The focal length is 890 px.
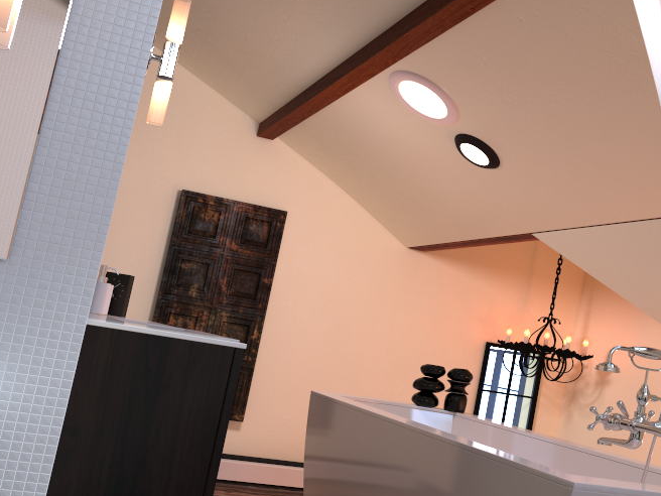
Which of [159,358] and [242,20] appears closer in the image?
[159,358]

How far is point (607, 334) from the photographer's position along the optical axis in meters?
5.74

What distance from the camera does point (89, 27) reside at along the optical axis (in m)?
1.78

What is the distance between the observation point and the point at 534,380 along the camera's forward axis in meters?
5.97

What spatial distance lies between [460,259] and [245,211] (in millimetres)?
1482

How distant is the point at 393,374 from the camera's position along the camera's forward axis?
566cm

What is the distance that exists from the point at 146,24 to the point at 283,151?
3691 millimetres

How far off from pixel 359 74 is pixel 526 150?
2.60 feet

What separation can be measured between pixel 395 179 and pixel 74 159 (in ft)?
10.7

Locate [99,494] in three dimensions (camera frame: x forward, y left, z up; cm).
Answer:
(198, 51, -54)

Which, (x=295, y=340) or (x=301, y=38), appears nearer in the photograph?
(x=301, y=38)

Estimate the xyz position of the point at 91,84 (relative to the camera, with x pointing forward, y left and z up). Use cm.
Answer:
(177, 47, 32)

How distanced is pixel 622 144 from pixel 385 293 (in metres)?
2.66

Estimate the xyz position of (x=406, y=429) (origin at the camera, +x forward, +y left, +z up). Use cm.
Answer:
(301, -26, -62)

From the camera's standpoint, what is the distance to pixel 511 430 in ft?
12.1

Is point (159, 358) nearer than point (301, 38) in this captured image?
Yes

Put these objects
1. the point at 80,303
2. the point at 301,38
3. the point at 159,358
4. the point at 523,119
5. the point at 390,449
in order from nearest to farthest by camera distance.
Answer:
the point at 80,303 < the point at 159,358 < the point at 390,449 < the point at 523,119 < the point at 301,38

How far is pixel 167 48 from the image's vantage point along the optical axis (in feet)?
7.38

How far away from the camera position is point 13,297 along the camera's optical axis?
170cm

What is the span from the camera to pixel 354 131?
4662mm

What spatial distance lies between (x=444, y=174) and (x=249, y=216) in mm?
1415

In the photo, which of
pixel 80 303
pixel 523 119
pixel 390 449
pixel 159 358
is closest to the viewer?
pixel 80 303

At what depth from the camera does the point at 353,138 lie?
4.76 metres
